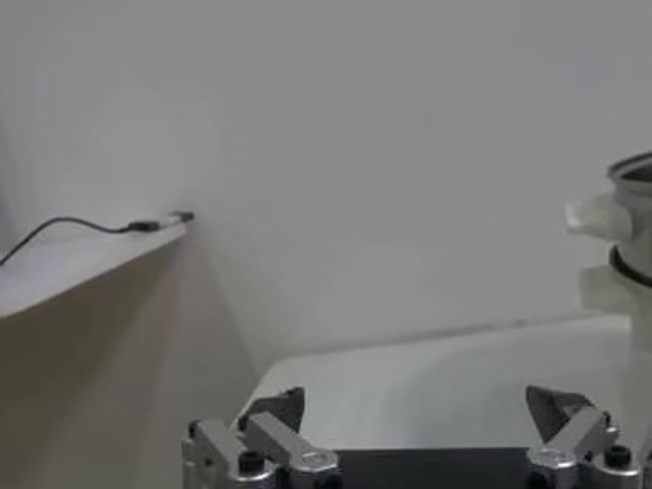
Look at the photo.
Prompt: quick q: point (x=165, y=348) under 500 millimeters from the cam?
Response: No

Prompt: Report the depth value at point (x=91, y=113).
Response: ~30.4 inches

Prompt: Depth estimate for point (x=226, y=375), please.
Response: ~32.1 inches

